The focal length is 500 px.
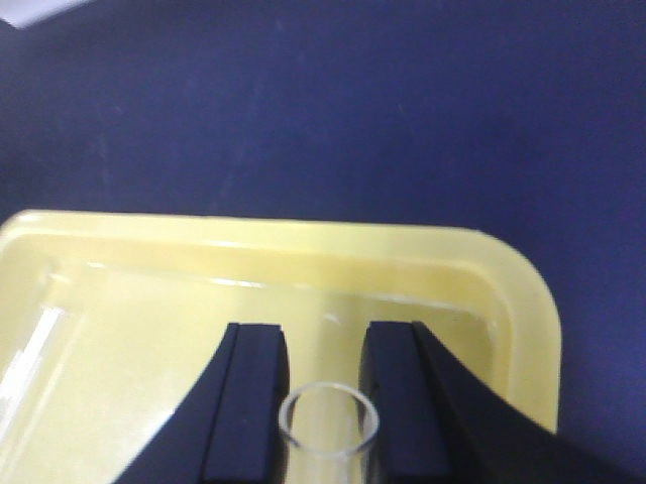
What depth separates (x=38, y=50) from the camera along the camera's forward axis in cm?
45.0

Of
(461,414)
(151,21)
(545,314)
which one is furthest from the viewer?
(151,21)

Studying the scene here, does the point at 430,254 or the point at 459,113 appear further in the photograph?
the point at 459,113

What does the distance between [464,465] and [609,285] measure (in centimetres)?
12.9

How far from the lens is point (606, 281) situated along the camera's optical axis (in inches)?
6.80

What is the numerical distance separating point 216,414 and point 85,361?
0.24 meters

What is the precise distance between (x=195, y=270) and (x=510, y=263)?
16.7 centimetres

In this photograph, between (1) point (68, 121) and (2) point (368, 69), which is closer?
(2) point (368, 69)

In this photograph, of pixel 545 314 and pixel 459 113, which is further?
pixel 459 113

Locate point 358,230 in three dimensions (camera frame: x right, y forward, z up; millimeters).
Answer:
(13, 191, -1)

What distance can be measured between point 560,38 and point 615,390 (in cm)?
14.5

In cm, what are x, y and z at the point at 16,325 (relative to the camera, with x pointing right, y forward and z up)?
(-19.1, 31.3, -6.1)

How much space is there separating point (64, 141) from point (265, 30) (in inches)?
7.11

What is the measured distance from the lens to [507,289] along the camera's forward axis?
0.16 metres

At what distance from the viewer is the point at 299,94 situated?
10.96 inches

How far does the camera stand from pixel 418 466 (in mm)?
74

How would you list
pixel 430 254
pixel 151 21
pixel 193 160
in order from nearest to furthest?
pixel 430 254
pixel 193 160
pixel 151 21

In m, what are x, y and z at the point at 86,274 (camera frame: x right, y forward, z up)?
(-0.146, 0.309, -0.030)

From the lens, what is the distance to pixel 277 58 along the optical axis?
29.8 cm

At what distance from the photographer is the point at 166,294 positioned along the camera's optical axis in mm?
271

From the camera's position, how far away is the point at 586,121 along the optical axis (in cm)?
19.8

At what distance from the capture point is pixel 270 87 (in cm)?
29.2

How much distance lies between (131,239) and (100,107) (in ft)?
0.50
